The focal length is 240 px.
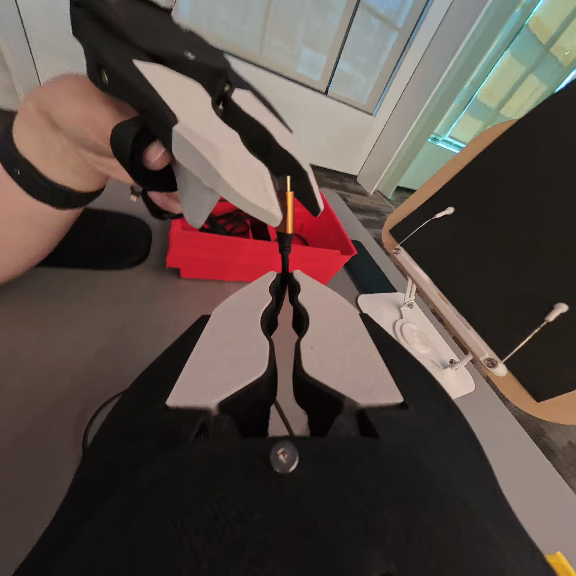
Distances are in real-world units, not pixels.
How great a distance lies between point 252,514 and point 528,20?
16.262 ft

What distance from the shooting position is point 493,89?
3.246 m

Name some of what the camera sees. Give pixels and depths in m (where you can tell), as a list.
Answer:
- black cable (284, 258)
- red bin (249, 255): 0.365 m

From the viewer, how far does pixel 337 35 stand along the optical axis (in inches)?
91.49

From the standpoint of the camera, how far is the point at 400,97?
286.0 cm

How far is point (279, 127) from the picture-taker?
0.480ft

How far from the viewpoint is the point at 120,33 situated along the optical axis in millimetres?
108

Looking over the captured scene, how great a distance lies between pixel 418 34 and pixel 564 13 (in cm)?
202.4

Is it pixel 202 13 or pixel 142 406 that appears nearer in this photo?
pixel 142 406

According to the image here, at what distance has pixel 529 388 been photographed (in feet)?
0.861

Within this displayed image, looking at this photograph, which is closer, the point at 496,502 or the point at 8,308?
the point at 496,502

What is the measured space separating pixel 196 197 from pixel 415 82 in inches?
146.64

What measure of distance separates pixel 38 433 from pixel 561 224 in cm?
57.6

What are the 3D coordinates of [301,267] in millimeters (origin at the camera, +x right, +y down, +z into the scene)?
(22, -35, 416)

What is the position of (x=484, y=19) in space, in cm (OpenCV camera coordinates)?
(191.1, -261.9, 235.6)

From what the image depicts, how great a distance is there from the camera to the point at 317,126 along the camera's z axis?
2822mm

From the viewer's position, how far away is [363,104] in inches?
112.88

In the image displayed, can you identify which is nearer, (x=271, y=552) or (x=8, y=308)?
(x=271, y=552)
